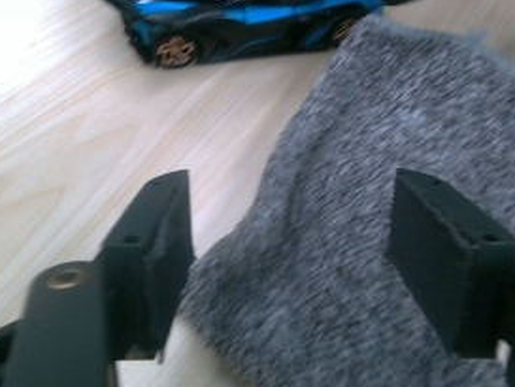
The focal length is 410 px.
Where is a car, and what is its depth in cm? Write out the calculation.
Location: (215, 4)
Opposite edges: (117, 8), (382, 8)
Size in pixels = 382 - 117 = 265 px
Real size: about 13.2 cm
Distance from the camera = focal length * real size / size in pixels = 410 * 13.2 / 265 = 20.4 cm
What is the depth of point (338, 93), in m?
0.144
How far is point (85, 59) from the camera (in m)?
0.199
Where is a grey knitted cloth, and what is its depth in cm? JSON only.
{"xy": [300, 308], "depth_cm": 11.7}
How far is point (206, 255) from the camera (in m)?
0.129
